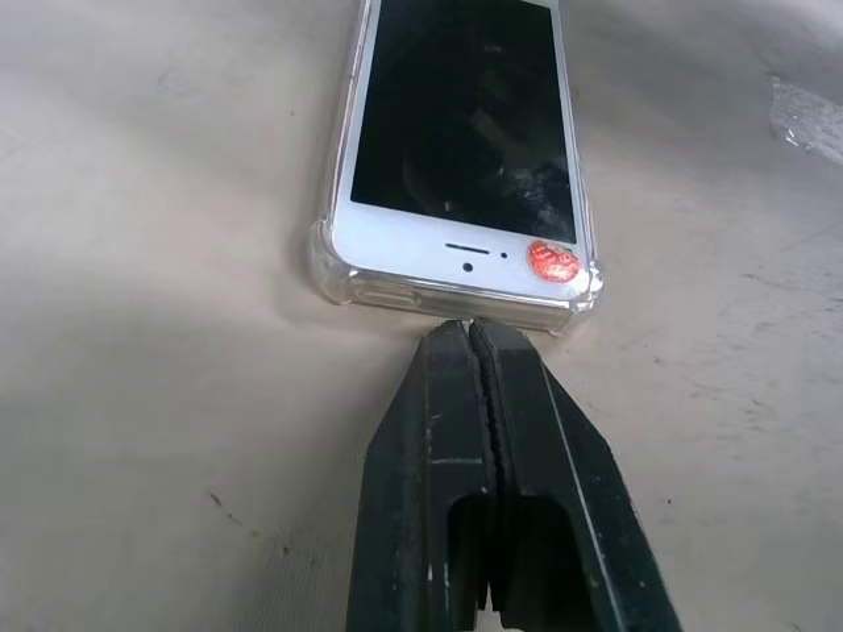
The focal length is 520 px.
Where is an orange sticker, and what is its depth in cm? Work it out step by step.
Position in the image: (553, 261)
Edge pixels: (529, 256), (579, 271)
Span in pixels = √((579 − 529)² + (271 − 256)²) = 52 px
Actual span ≈ 1.1 cm
Depth = focal length × actual span / span in pixels = 520 × 1.1 / 52 = 11.0 cm
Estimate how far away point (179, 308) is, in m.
0.10
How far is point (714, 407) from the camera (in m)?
0.11
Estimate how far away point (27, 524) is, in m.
0.08
